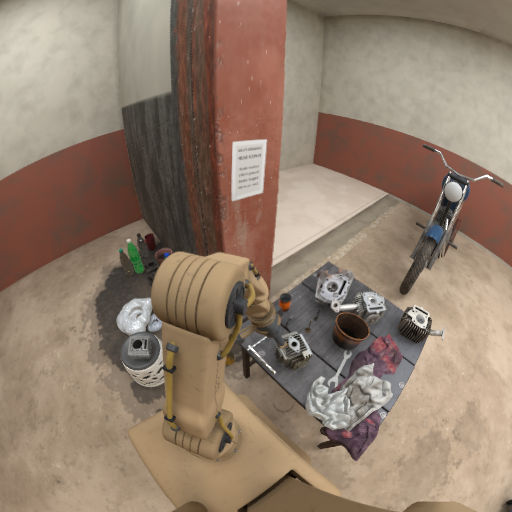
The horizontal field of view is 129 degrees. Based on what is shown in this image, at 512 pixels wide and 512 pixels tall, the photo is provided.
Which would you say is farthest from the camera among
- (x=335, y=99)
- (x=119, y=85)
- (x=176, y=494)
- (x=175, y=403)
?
(x=335, y=99)

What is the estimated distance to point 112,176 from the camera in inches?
70.99

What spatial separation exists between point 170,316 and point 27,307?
2201 millimetres

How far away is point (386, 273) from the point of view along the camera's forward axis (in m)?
1.666

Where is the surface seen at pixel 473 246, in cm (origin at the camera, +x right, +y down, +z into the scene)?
(290.3, -12.7, 204.6)

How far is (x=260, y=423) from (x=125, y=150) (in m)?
2.304

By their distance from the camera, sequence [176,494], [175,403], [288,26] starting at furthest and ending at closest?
[288,26] > [176,494] > [175,403]

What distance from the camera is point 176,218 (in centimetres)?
129.8

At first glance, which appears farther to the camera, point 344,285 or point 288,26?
point 288,26

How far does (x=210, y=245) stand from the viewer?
0.960 meters

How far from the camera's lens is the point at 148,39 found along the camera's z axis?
2.305ft

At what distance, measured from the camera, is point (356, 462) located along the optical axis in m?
0.668

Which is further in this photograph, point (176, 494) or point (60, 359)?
point (60, 359)

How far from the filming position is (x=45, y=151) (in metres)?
1.206

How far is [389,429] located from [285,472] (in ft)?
2.937

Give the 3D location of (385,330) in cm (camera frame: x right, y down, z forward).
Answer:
(51.1, 29.4, 76.4)

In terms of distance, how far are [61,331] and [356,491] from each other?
6.510 ft

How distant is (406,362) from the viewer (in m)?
0.646

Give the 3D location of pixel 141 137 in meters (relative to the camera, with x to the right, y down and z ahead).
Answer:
(-0.792, -0.820, 1.287)

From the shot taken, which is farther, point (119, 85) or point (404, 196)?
point (404, 196)

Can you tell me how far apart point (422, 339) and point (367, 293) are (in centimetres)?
30.9

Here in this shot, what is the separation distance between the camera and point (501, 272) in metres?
1.647

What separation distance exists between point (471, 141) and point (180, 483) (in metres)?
3.630
